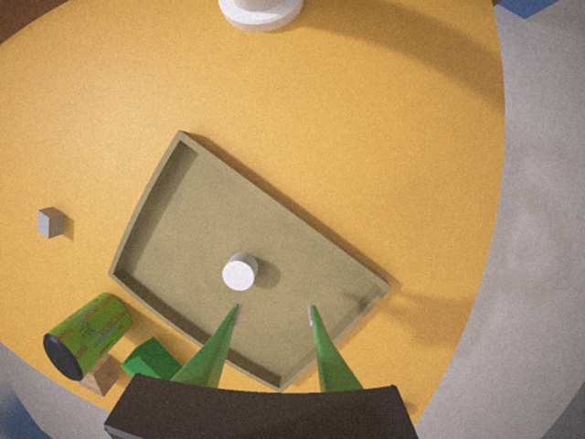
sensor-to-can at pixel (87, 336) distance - 21 centimetres
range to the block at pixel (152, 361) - 27 centimetres
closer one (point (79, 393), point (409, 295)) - Point (409, 295)
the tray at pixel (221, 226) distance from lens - 26 centimetres
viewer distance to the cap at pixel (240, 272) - 24 centimetres
